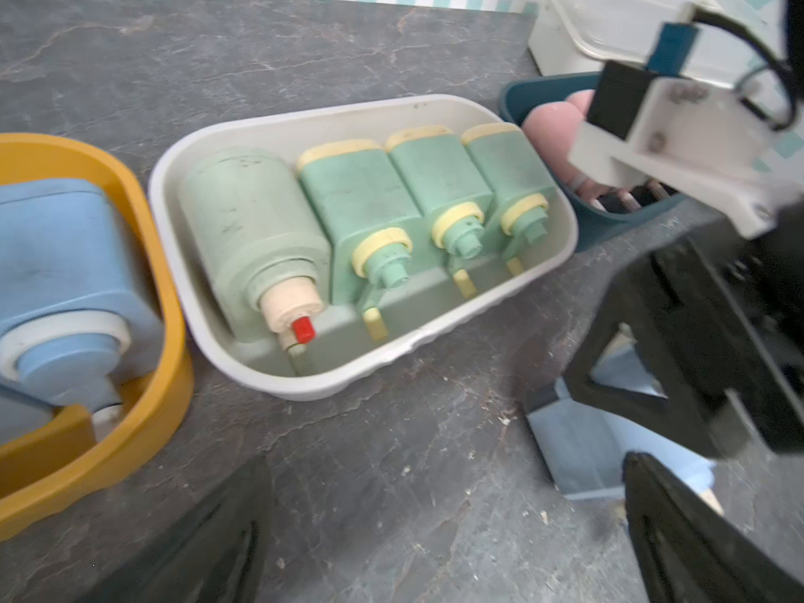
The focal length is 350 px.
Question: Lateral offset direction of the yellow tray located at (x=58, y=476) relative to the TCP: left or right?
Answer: Left

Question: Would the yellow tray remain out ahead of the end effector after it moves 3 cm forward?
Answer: No

